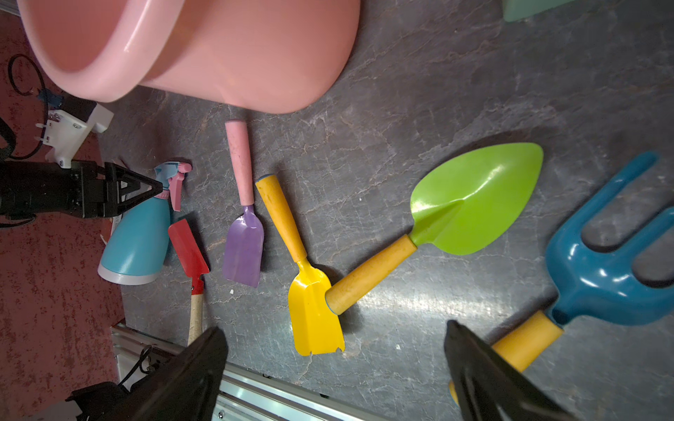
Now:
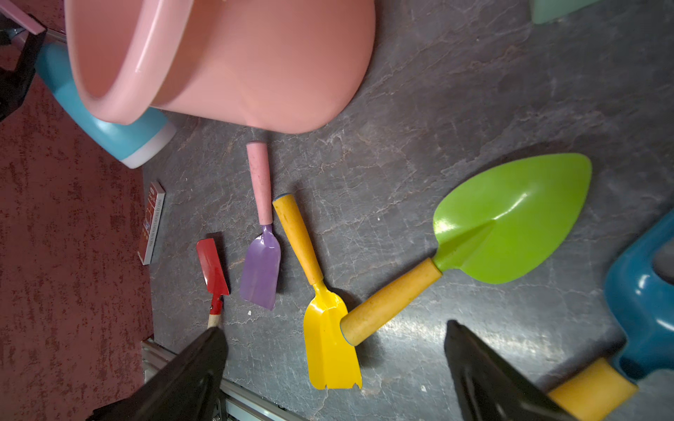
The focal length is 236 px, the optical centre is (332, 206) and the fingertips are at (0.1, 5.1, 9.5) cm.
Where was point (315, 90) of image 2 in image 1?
[300, 72]
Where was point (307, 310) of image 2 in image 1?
[291, 286]
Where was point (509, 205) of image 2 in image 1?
[476, 186]
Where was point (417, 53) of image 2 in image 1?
[399, 39]
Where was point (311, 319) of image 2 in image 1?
[295, 293]
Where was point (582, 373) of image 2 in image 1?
[524, 324]
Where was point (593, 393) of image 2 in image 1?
[532, 338]
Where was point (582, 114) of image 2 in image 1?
[538, 108]
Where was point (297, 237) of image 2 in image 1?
[281, 217]
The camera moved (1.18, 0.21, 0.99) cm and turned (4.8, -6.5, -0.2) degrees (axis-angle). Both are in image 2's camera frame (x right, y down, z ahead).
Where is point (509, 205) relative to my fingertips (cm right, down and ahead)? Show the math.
In image 1: (476, 186)
Lens distortion: small
With the camera's turn undone = (476, 186) rotated by (-4.8, 6.5, 0.2) degrees = (515, 206)
Shift in x = 515 − 509 = 6 px, too small to triangulate
Depth ≈ 17.2 cm
Right of the camera = (x − centre x) × depth ÷ focal length = (509 − 332) × 17.2 ÷ 236 = 12.9 cm
Down from the camera = (y − centre y) × depth ÷ focal length = (205 − 206) × 17.2 ÷ 236 = -0.1 cm
Offset = (right, down, depth) − fingertips = (12.9, -0.1, 17.2) − (0.1, 5.1, 9.5) = (12.8, -5.2, 7.7) cm
Between the fingers? no
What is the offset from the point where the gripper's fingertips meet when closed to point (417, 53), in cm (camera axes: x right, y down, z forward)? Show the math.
In image 1: (399, 39)
Lens distortion: small
With the camera's turn undone = (399, 39) rotated by (-4.8, 6.5, 0.2) degrees = (425, 62)
Shift in y = 62 − 53 = 9 px, too small to triangulate
Depth ≈ 21.1 cm
Right of the camera ≈ 7.6 cm
Down from the camera ≈ -12.7 cm
Offset = (right, down, depth) − fingertips = (7.6, -12.7, 21.1) − (0.1, 5.1, 9.5) = (7.5, -17.8, 11.6) cm
Between the fingers? no
